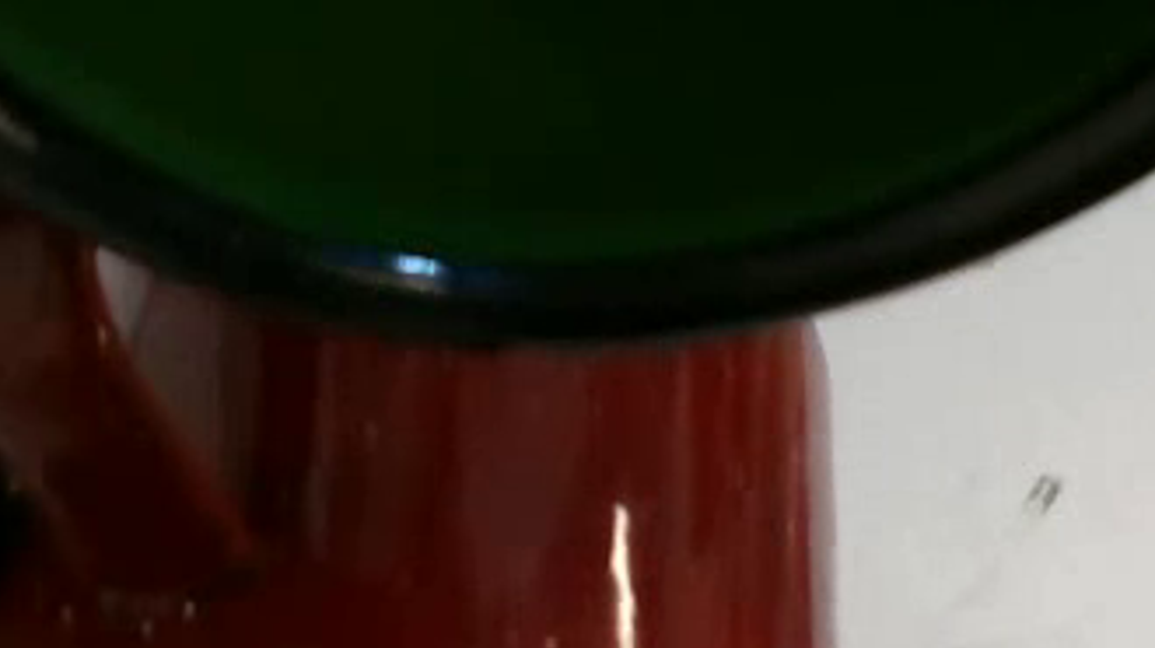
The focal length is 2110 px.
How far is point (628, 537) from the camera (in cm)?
18.6
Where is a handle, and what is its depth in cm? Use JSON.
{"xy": [36, 366], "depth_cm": 16.3}
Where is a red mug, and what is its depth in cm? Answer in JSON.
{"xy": [379, 639], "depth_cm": 17.1}
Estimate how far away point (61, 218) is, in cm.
10.8
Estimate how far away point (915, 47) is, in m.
0.105
